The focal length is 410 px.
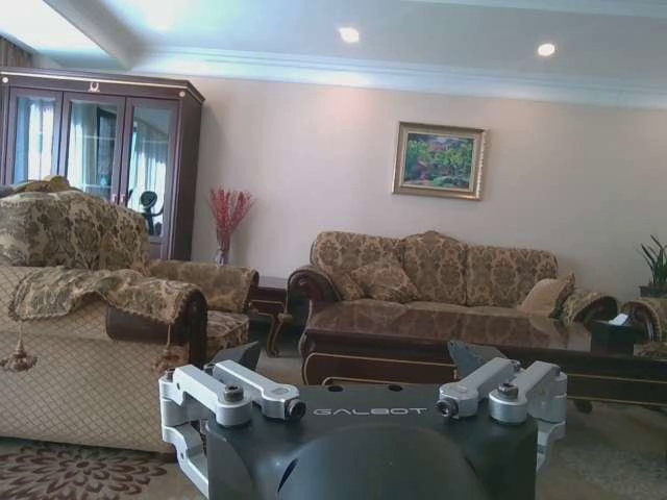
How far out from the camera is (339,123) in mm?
3694

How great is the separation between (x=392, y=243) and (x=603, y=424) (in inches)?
73.94

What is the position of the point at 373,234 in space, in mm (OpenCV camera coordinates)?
(348, -189, 3722)

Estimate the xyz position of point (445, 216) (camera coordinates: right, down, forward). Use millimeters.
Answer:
(994, -358, 3698)

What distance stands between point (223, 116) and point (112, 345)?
2754mm

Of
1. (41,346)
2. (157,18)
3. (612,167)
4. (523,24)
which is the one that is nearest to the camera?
(41,346)

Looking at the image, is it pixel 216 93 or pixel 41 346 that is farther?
pixel 216 93

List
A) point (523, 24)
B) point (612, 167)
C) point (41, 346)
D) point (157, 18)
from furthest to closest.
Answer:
point (612, 167)
point (157, 18)
point (523, 24)
point (41, 346)

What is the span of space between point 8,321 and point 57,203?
51.7cm

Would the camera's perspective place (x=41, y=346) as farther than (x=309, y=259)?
No

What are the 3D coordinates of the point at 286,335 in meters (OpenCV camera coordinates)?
(-0.404, 0.661, 3.384)

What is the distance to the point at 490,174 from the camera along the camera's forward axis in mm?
3679

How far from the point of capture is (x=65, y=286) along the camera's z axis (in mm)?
1331

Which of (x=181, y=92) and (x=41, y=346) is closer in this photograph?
(x=41, y=346)

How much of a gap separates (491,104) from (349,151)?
1.34m

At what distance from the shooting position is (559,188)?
3667mm

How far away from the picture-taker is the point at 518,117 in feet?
12.01

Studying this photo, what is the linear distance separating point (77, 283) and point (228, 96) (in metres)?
2.82

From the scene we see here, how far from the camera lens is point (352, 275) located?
324.2cm

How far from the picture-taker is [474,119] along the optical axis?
367.0 centimetres

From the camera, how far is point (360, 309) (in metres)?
2.24

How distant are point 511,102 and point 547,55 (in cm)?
46.1

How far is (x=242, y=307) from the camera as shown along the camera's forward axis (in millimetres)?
2188
